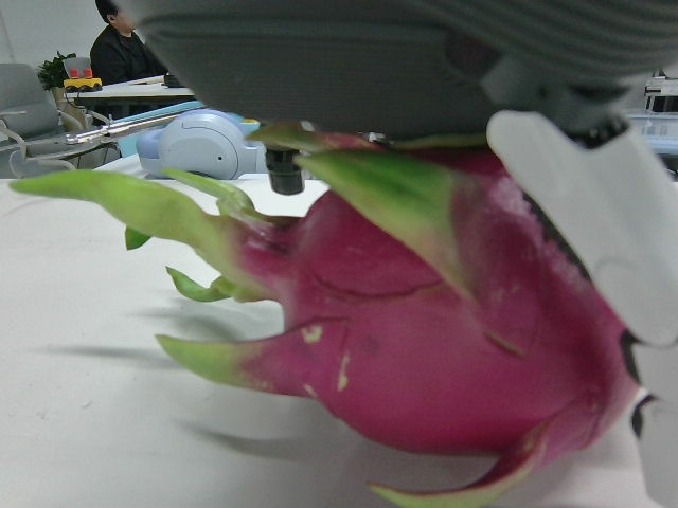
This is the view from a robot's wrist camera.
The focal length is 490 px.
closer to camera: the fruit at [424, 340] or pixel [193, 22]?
Pixel [193, 22], by the look of it.

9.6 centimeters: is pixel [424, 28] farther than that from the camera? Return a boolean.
False

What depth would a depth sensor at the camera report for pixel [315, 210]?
I'd say 14.3 centimeters.

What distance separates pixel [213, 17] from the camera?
Somewhere near 7.6 centimeters.

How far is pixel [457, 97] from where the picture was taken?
It's about 8.6 centimeters away.

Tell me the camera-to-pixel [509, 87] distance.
Roughly 7.4 centimeters.

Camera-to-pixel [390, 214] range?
I'd estimate 10.6 centimeters.

